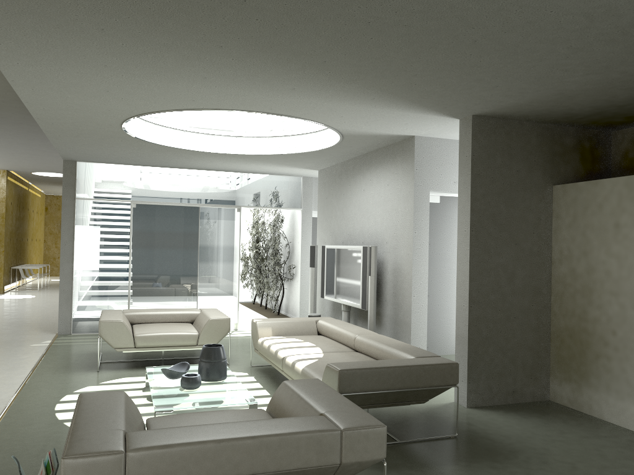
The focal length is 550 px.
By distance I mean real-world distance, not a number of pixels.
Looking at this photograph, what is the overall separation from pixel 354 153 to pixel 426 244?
1829 millimetres

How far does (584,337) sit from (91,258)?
7.02 metres

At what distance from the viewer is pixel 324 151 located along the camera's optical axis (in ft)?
23.6

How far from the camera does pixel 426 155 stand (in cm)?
611

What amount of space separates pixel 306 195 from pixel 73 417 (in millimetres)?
7365

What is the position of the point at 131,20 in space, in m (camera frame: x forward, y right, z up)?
(3.10, -1.05, 1.22)

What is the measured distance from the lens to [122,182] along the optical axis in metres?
8.79

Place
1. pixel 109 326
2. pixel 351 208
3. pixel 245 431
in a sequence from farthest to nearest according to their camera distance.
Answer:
pixel 351 208 → pixel 109 326 → pixel 245 431

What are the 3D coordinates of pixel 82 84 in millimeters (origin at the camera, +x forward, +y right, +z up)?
(4378, -1868, 1222)

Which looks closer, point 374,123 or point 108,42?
point 108,42

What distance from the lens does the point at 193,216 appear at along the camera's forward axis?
9.12 m

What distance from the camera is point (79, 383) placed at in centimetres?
558

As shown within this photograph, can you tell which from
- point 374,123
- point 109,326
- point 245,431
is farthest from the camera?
point 109,326

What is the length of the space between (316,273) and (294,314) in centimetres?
191

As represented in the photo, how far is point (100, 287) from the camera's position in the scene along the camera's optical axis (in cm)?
866

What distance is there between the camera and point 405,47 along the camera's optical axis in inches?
134

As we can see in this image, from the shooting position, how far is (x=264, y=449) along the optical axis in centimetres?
250

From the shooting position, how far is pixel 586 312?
497 cm

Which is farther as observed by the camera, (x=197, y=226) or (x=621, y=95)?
(x=197, y=226)

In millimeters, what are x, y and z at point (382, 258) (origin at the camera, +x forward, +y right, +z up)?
(6737, 801, -254)

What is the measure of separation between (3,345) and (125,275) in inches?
77.9

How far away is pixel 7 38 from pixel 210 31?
1.31 m

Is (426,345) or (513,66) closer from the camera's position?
(513,66)
